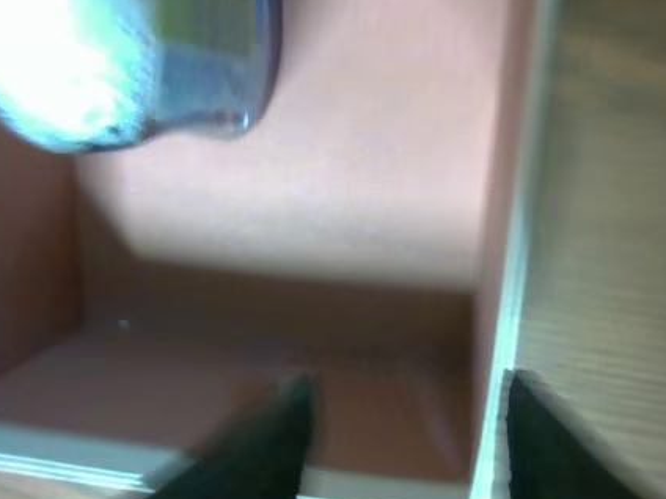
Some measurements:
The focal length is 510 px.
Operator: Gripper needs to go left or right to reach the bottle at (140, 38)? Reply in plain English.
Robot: Relative to the gripper, the bottle at (140, 38) is on the left.
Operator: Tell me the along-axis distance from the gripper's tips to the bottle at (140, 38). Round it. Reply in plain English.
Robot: For the fingertips to be even with the bottle at (140, 38), the arm must advance 5 cm.
